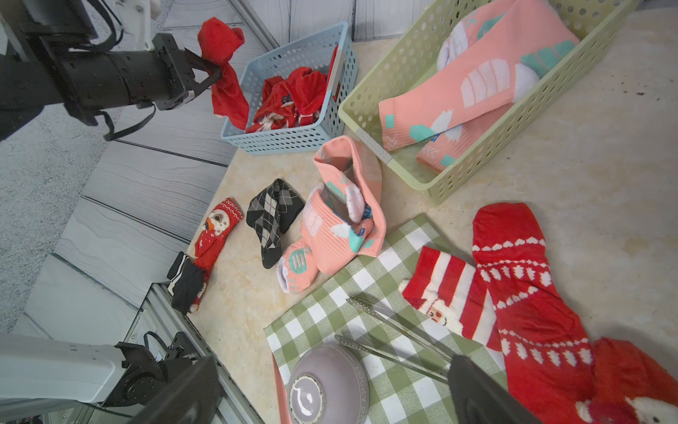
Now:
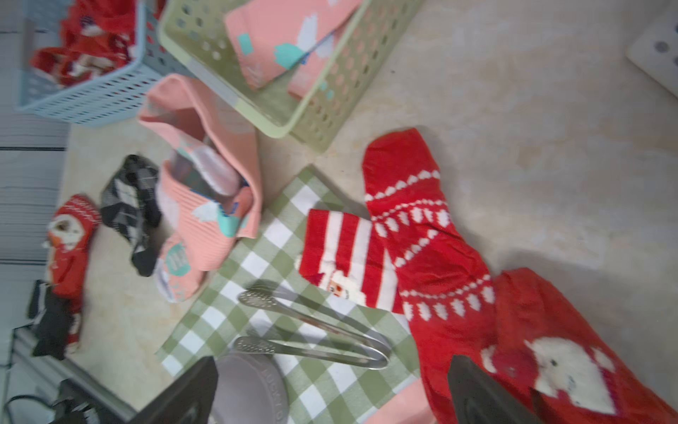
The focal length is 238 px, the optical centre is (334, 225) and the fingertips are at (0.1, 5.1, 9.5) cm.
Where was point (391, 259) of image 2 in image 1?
[493, 301]
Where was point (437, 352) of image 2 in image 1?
[530, 392]
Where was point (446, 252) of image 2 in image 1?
[545, 308]
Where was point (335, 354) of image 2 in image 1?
[423, 371]
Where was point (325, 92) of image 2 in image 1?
[459, 165]
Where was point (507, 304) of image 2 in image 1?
[608, 364]
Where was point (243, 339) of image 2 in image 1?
[339, 337]
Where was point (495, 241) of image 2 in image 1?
[595, 311]
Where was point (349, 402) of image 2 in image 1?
[431, 418]
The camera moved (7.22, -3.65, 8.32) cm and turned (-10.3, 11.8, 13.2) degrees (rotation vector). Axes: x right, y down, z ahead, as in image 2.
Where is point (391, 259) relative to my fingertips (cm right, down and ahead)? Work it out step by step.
Same point in image 1: (493, 301)
Lens distortion: small
Without the rotation = (493, 301) rotated by (10.3, -11.8, -13.2) degrees = (434, 223)
Shift in x = 434 - 391 = 43 px
Pixels from centre = 434 - 334 = 100 px
Depth = (focal length · move right - pixels from centre · move ahead) / shift = (238 · 7.22 - 100 · 8.32) / 43 = (1718.36 - 832) / 43 = 886.36 / 43 = 20.6 cm
Right of the camera ≈ 5.0 cm
Down from the camera ≈ 2.8 cm
Offset = (right, down, depth) - fingertips = (5.0, 2.8, 20.6) - (0.1, 5.1, 9.5) = (4.9, -2.3, 11.1) cm
Would the fingertips close on that exact spot? no
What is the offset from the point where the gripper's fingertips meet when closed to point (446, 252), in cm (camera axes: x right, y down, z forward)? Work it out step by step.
Same point in image 1: (545, 308)
Lens distortion: small, but non-square pixels can throw off triangulation
Depth by eye ≈ 20.9 cm
Right of the camera ≈ 9.9 cm
Down from the camera ≈ 2.2 cm
Offset = (right, down, depth) - fingertips = (9.9, 2.2, 20.9) - (0.1, 5.1, 9.5) = (9.8, -2.9, 11.4) cm
Would the fingertips close on that exact spot? no
